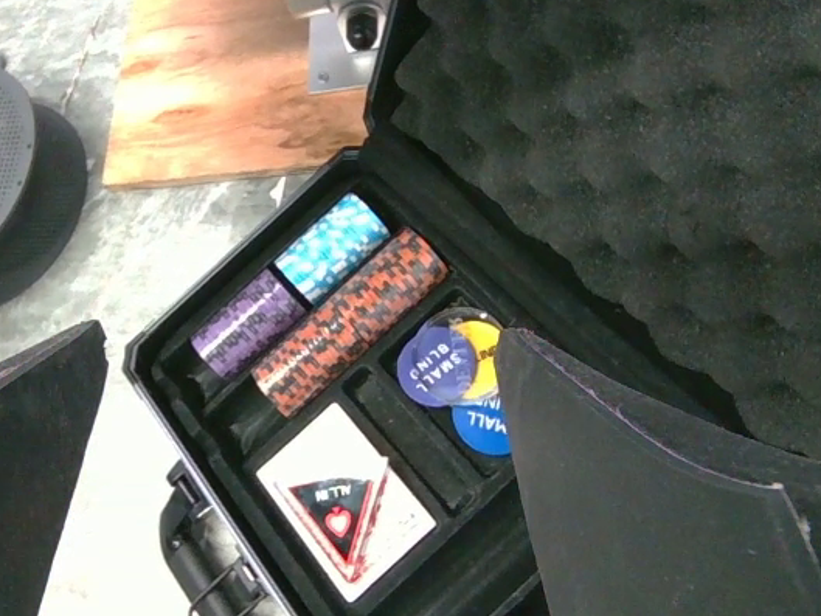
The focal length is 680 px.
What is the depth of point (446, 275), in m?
0.42
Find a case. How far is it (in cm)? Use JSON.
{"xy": [458, 584], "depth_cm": 36.8}
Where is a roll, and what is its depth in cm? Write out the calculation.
Position in the image: (404, 270)
Edges: (268, 396), (431, 248)
Span in pixels = sqrt((431 - 268)**2 + (396 - 248)**2) = 220 px
Real span ~ 13.2 cm
Depth = focal length * real span / span in pixels = 680 * 13.2 / 220 = 40.8 cm
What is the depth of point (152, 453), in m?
0.46
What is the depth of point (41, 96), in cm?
60.9
